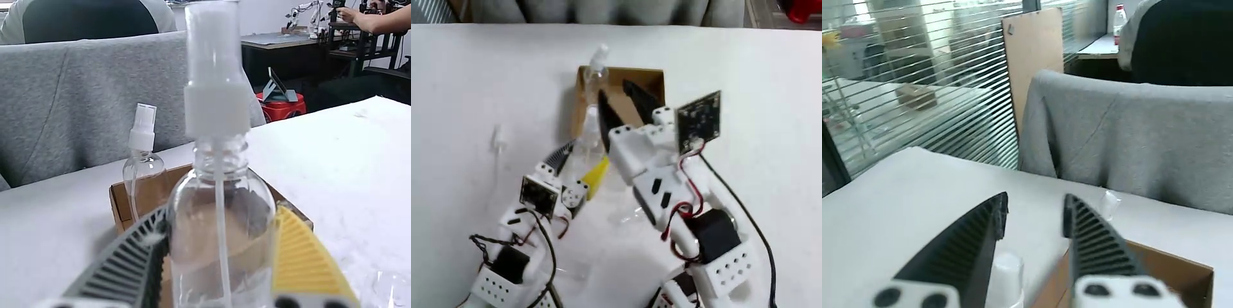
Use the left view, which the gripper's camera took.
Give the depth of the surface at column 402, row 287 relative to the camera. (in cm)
27.6 centimeters.
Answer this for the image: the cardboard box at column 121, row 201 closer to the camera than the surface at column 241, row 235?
No.
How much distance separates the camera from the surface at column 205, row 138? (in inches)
3.8 inches.
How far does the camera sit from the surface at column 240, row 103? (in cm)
9.4 centimeters.
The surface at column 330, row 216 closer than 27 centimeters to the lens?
No.
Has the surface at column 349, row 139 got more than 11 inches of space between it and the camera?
Yes.
